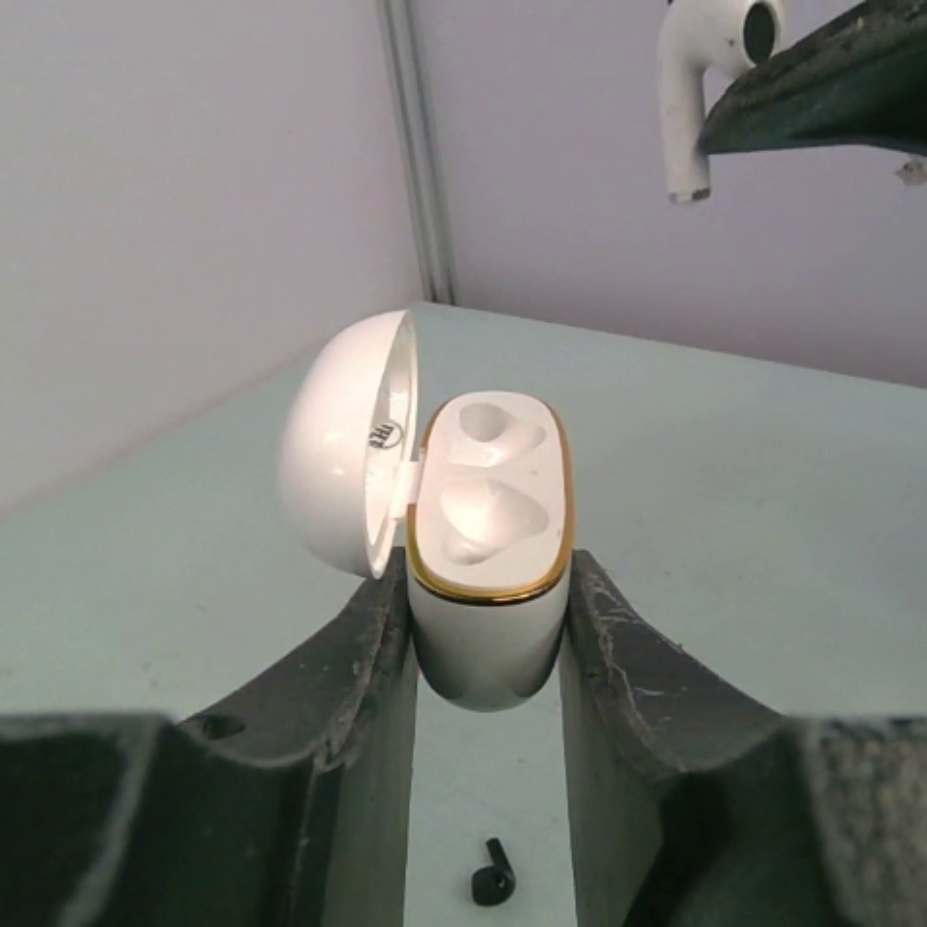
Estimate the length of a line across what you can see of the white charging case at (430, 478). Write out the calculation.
True size ≈ 5.0 cm
Edge pixels: (321, 354), (560, 626)
Size in pixels = √((560 - 321)² + (626 - 354)²) = 362 px
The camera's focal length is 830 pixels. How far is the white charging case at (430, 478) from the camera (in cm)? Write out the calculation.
Depth = focal length × true size / size in pixels = 830 × 5.0 / 362 = 11.5 cm
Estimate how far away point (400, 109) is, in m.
0.866
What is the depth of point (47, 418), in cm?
65.3
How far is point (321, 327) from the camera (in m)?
0.856
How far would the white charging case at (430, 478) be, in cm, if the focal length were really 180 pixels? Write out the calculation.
Depth = focal length × true size / size in pixels = 180 × 5.0 / 362 = 2.5 cm
